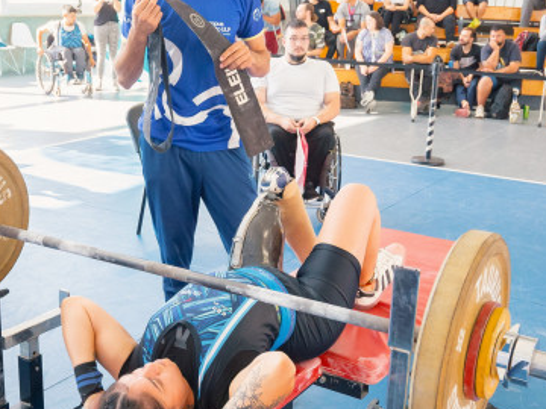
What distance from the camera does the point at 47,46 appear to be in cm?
1098

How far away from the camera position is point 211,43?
2.23 m

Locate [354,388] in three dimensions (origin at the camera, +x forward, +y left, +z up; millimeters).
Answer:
(2078, -217, -495)

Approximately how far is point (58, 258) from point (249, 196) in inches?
73.4

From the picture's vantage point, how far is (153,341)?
1.84m

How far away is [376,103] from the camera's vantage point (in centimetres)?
1050

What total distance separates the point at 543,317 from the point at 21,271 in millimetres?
2495

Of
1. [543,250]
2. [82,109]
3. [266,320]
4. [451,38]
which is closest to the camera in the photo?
[266,320]

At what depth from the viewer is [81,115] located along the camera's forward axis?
8.43 meters

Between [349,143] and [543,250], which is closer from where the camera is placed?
[543,250]

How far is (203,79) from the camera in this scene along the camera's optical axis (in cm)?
240

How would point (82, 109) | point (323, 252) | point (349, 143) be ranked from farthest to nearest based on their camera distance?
point (82, 109) → point (349, 143) → point (323, 252)

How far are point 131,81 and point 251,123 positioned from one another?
43cm

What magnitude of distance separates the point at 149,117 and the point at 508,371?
1.39 metres

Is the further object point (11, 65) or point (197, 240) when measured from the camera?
point (11, 65)

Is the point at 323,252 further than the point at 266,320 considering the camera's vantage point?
Yes

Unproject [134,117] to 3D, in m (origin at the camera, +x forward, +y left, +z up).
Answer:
(3.99, 0.72, 0.45)

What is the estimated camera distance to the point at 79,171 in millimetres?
5853

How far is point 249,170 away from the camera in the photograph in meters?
2.59

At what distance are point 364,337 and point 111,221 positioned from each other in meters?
2.70

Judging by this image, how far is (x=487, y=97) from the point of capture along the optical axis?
9.87m

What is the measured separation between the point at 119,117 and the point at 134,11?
6.40 m

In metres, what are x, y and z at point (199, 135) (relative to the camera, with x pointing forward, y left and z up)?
(2.43, 0.23, 0.22)
